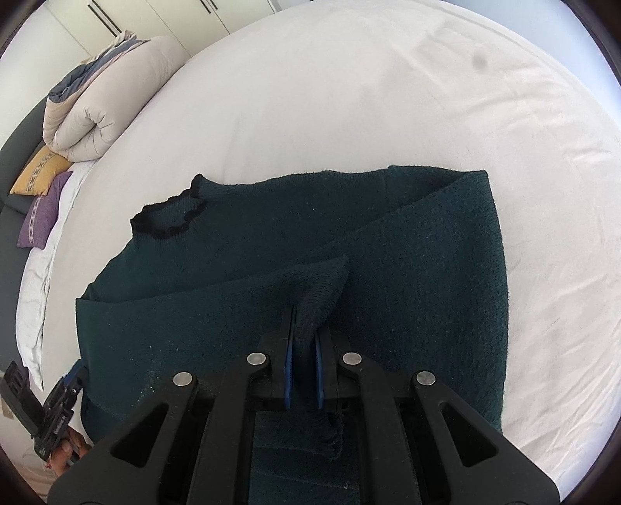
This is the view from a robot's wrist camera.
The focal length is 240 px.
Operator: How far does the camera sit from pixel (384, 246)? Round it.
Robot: It's roughly 14 cm from the lens.
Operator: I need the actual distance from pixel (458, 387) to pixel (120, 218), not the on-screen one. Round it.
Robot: 49 cm or so.
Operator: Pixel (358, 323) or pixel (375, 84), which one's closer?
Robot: Pretty sure it's pixel (358, 323).
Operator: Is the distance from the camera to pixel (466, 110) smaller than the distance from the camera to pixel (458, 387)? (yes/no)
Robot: No
